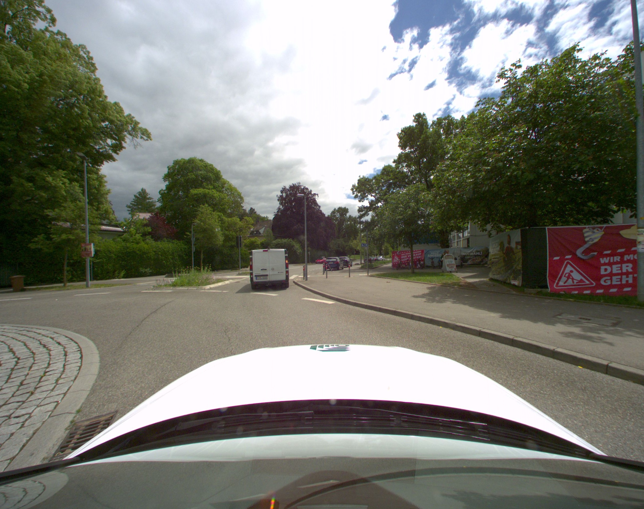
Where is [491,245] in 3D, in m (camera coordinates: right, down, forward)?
(7.61, -0.35, 11.12)

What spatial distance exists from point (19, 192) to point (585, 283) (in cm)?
2960

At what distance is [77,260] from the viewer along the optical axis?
19482mm

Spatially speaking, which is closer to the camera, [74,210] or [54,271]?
[74,210]

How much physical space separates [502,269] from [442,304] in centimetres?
518

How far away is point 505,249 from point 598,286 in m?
2.81

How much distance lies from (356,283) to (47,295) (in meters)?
16.1

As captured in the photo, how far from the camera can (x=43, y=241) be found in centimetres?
1541

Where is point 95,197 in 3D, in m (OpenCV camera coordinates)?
(-19.15, -4.54, 19.94)

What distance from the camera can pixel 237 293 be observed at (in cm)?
1049

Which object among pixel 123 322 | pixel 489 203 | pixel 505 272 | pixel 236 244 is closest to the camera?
pixel 123 322

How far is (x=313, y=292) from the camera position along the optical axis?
995 cm

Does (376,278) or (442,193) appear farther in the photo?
(376,278)

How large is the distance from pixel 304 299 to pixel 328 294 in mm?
861

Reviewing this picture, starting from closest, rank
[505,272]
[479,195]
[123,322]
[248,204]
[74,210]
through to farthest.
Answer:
1. [123,322]
2. [479,195]
3. [505,272]
4. [74,210]
5. [248,204]

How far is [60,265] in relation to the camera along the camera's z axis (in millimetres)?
18575

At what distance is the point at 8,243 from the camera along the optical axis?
1593 cm

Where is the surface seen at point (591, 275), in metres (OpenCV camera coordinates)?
(7.51, 0.63, 6.84)

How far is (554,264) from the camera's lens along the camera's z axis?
23.8 ft

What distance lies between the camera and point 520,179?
257 inches

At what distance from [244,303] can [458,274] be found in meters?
13.9

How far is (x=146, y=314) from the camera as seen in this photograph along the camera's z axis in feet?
22.4

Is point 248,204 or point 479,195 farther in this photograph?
point 248,204
